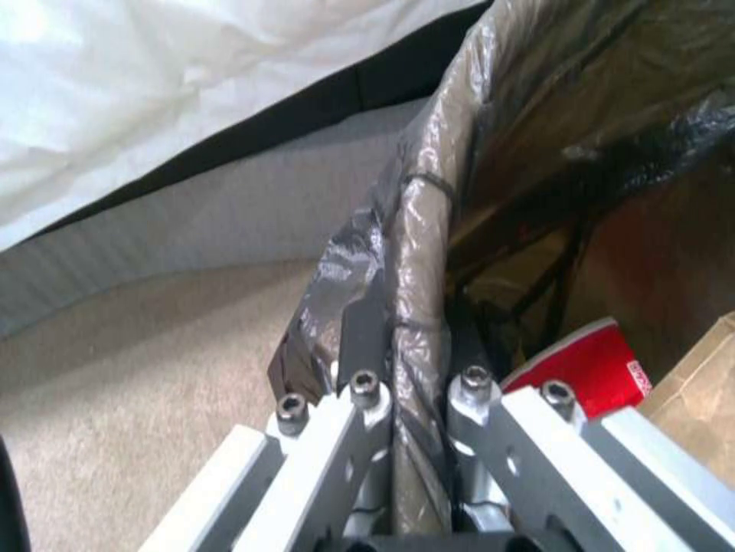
If I'm looking through this camera, how far away is point 103,226? Tell me briefly.
=> The range from the camera to point 103,226 is 55.5cm.
Given point 317,93 and point 141,126, return the one farther from the camera. Answer in a sentence.
=> In terms of distance to the camera, between point 317,93 and point 141,126 the larger belongs to point 317,93.
need distance point 115,509 to point 99,182
Tell me briefly.
=> The real-world distance between point 115,509 and point 99,182 is approximately 32.6cm.
For this image, determine the depth of point 115,509. Tell me briefly.
=> Measured from the camera, point 115,509 is 50.0cm away.
What's the z-distance of point 391,96 from the camera? Tell me briefly.
=> The picture puts point 391,96 at a depth of 47.4cm.
How far off is point 248,262 from whoever took this picture? Tell me briefly.
=> The camera's distance to point 248,262 comes out to 63.7cm.
Please compute the straight-line distance between point 141,126 and point 103,226. Tell me briefly.
=> From point 141,126 to point 103,226 it is 24.9cm.
